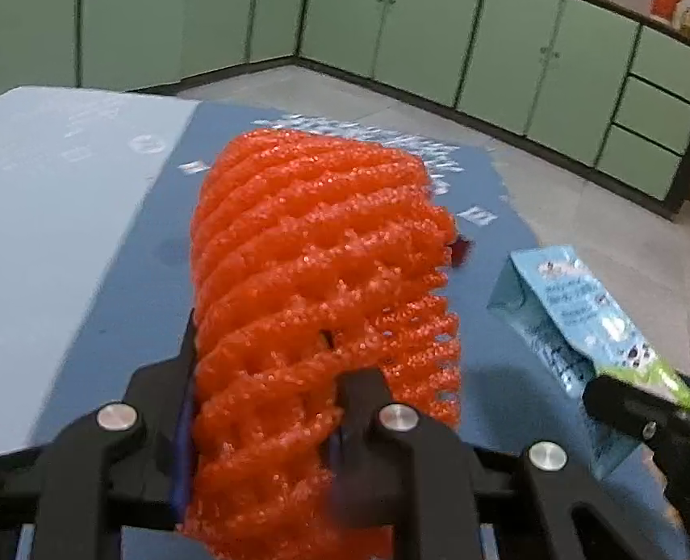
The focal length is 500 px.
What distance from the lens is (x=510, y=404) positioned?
0.858 feet

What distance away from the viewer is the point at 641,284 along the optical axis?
1.45 metres

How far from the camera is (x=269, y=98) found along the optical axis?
81.30 inches

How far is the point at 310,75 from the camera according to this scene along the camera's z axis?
247.0cm

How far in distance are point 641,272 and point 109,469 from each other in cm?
181.2

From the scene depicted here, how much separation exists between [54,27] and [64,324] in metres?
1.54

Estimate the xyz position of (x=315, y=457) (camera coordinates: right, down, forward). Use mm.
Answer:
(-4, 30, 80)

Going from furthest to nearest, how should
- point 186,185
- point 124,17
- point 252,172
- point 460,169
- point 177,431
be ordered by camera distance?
1. point 124,17
2. point 460,169
3. point 186,185
4. point 252,172
5. point 177,431

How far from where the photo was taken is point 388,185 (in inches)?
4.30

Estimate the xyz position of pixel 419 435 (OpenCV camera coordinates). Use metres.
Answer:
(0.012, 0.024, 0.074)

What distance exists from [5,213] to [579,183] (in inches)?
86.84

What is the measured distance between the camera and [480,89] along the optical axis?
214.9 centimetres

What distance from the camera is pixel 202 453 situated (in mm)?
82

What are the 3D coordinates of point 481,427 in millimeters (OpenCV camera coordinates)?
(73, 78, 246)

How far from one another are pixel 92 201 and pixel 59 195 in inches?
1.11

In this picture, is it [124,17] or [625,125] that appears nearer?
[124,17]

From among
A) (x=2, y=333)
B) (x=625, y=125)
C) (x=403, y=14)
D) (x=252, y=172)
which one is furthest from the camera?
(x=403, y=14)

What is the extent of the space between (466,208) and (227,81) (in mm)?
2056

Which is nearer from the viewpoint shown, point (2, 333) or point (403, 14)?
point (2, 333)

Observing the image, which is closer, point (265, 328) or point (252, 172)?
point (265, 328)

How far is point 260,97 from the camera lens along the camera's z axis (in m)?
2.06

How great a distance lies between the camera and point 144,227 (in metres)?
0.31
